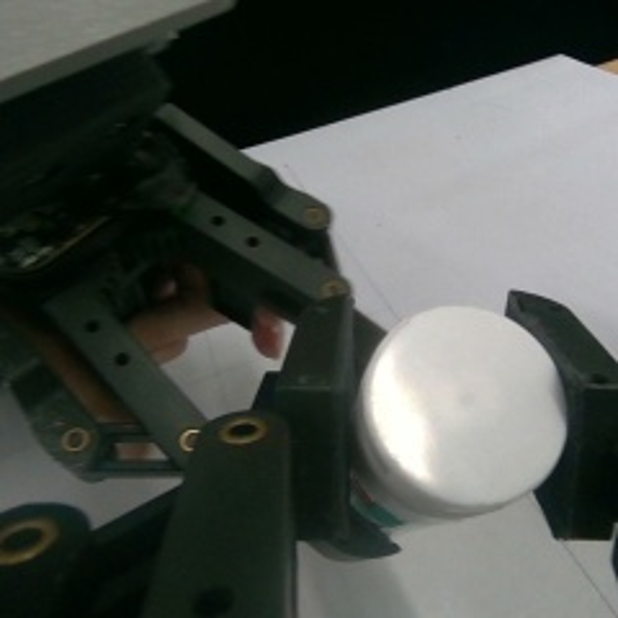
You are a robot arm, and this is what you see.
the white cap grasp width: 1.1 inches.
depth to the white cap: 3.0 inches.
